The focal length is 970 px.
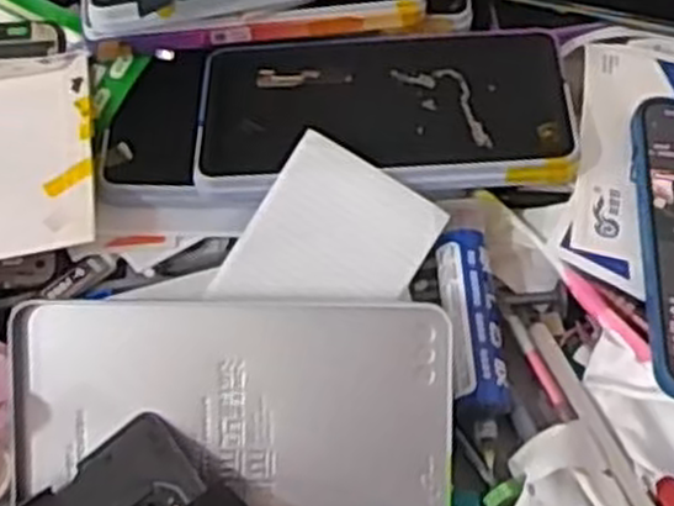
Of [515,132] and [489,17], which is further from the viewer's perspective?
[489,17]

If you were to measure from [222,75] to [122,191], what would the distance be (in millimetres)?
84

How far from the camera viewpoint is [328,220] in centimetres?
46.6

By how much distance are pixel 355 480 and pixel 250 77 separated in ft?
0.746

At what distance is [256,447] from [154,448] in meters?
0.044

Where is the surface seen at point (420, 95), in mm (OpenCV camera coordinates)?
(44, -81, 514)

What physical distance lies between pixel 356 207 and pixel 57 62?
7.14 inches

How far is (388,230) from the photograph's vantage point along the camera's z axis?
1.513 ft

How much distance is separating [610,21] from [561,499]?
27.2 cm

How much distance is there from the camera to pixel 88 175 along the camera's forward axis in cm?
48.0

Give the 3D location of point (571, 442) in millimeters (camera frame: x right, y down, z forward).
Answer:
(104, 85, 430)

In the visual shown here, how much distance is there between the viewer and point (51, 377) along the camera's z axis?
1.392ft

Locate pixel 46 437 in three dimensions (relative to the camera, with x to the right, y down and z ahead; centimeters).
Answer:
(-12.8, 8.1, 42.6)

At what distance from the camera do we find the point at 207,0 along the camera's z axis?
49.2cm

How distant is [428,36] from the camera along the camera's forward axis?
0.534m

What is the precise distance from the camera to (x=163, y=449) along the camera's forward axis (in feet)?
1.359

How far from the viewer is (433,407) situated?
417mm

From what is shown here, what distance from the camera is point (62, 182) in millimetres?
478

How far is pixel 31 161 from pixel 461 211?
0.702 feet
